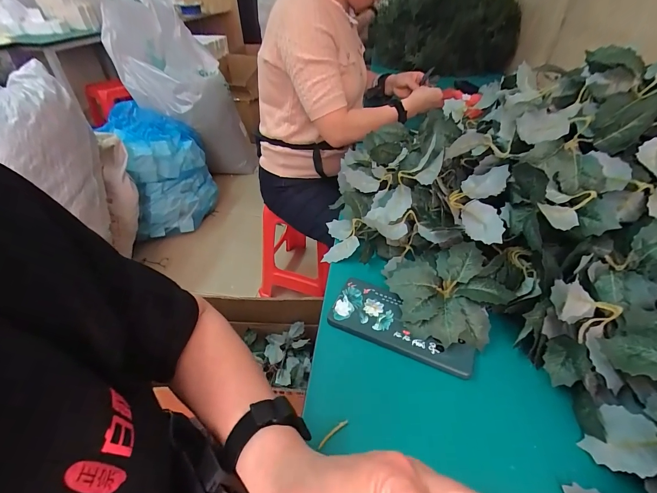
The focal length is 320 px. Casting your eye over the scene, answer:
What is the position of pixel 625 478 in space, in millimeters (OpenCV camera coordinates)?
(240, 188, 256)

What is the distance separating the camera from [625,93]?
35.9cm

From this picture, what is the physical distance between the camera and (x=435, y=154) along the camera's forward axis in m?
0.418

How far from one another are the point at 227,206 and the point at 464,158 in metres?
1.612

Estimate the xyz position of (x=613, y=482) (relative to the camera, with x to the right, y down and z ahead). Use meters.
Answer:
(0.233, 0.193, 0.259)

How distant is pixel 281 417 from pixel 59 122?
3.609 feet

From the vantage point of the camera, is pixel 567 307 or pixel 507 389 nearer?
pixel 567 307

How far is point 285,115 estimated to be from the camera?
0.859m

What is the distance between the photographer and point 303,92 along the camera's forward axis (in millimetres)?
771

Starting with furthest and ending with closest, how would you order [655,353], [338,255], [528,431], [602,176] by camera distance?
[338,255] > [602,176] > [528,431] > [655,353]

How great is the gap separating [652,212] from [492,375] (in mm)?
230

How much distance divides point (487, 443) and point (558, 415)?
2.95 inches

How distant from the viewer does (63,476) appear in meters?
0.151

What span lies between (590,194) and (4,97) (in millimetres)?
1303

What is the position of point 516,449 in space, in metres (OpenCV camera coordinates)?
(0.171, 0.185, 0.289)

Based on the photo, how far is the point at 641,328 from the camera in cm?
28.5

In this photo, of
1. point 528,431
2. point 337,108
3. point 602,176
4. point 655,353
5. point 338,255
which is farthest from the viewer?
point 337,108

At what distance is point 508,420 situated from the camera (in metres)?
0.305

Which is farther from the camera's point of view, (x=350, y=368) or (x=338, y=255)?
(x=338, y=255)

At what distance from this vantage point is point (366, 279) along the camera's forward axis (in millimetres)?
426

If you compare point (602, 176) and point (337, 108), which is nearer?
point (602, 176)

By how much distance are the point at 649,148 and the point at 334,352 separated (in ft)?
1.287

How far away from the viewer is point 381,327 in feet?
1.189
